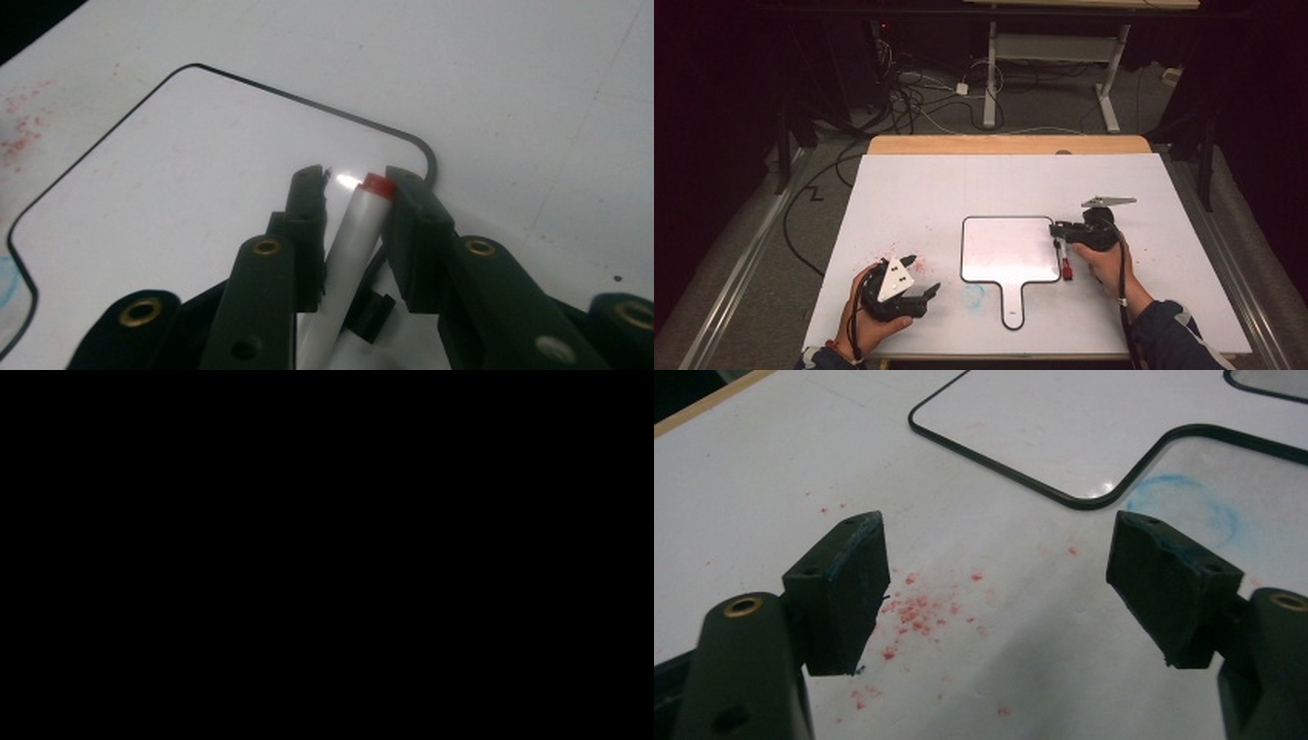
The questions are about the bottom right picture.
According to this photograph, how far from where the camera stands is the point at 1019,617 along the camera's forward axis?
14.0cm

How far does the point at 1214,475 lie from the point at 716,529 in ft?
0.94

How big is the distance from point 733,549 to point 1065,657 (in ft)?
0.64

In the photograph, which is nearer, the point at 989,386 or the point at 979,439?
the point at 979,439

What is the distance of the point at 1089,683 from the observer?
4.74 inches

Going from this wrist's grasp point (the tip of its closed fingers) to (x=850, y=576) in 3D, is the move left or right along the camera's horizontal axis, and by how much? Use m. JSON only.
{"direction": "left", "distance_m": 0.037}

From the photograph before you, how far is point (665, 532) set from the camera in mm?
217

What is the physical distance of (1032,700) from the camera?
0.12 metres

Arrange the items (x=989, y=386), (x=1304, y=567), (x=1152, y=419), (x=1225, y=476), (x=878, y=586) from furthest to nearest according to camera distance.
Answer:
(x=989, y=386), (x=1152, y=419), (x=1225, y=476), (x=1304, y=567), (x=878, y=586)

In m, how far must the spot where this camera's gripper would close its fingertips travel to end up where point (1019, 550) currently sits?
0.05

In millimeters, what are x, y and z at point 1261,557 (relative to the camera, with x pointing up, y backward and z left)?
(-1, -135, -114)

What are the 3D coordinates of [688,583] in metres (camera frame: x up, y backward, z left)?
(-0.016, -0.186, 0.164)

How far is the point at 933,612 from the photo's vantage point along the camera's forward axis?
14.8 centimetres

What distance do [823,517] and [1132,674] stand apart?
0.18m

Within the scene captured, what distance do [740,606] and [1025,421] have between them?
0.18 meters

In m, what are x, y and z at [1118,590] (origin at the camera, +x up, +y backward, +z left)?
(-0.011, -0.103, -0.042)

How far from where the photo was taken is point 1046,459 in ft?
0.61

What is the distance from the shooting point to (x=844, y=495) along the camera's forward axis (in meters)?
0.21

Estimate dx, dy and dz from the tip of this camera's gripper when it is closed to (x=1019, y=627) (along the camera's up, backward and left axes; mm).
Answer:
(-34, -29, -11)

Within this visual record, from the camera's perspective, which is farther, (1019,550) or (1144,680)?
(1019,550)

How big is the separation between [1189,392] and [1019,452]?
0.11m

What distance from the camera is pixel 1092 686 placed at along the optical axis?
0.12 metres

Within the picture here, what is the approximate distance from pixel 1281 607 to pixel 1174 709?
0.06m

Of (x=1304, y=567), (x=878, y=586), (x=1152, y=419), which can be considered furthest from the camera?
(x=1152, y=419)

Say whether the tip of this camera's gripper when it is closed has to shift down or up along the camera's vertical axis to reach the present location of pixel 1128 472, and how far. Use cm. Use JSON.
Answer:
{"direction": "up", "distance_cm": 3.7}

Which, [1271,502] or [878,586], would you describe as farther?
[1271,502]

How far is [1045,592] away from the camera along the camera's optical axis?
14.4 centimetres
